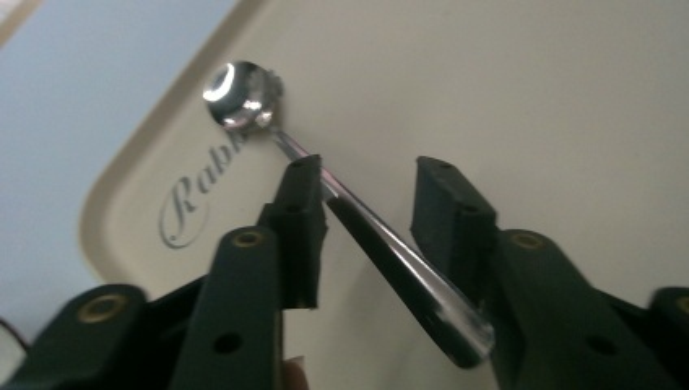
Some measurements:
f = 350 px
the spot at column 572, row 246 / the spoon @ column 244, row 96 distance: 5.9 inches
more distant: the spoon @ column 244, row 96 or the spot at column 584, row 255: the spoon @ column 244, row 96
the spot at column 572, row 246 camera depth: 4.7 inches
more remote of the spot at column 437, row 358 and the spot at column 580, row 31: the spot at column 580, row 31
the spot at column 437, row 358 / the spot at column 20, row 108 distance: 12.9 inches
camera depth of the spot at column 476, row 108: 5.7 inches
lens-to-spot at column 20, row 108 distance: 10.2 inches
